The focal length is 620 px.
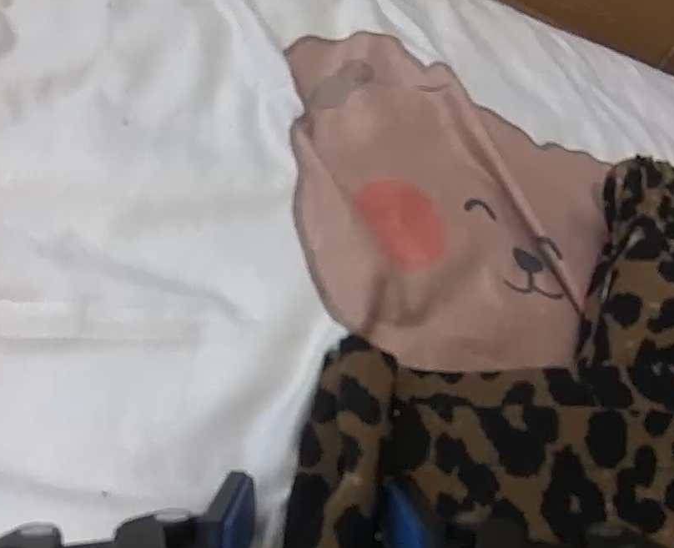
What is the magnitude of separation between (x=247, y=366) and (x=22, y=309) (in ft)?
0.232

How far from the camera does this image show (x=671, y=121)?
0.369 meters

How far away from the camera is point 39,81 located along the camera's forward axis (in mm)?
214

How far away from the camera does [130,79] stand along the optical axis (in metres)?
0.227

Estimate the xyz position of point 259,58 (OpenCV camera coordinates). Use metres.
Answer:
(-0.032, -0.093, 0.253)

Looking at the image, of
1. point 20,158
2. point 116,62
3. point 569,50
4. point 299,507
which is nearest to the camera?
point 299,507

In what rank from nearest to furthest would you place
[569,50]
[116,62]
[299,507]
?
[299,507]
[116,62]
[569,50]

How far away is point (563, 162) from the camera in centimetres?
29.0

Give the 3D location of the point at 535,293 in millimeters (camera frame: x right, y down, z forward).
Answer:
(79, 7, 236)

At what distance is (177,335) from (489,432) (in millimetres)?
97

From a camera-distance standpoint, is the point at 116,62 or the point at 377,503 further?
the point at 116,62

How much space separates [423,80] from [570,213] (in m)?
0.091

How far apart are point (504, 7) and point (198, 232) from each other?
0.283 m

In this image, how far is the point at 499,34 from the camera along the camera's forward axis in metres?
0.343

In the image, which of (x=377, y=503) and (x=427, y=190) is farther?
(x=427, y=190)

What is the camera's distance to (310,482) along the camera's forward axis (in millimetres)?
149

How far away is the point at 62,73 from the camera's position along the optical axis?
21.9 centimetres

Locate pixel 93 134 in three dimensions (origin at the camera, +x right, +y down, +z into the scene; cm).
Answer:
(-8.7, -5.2, 20.8)

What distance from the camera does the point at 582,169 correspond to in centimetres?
29.4

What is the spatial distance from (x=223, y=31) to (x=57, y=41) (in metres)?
0.073

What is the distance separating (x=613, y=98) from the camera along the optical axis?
14.06 inches

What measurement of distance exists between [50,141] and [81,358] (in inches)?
3.38

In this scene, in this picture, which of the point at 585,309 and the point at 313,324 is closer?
the point at 313,324
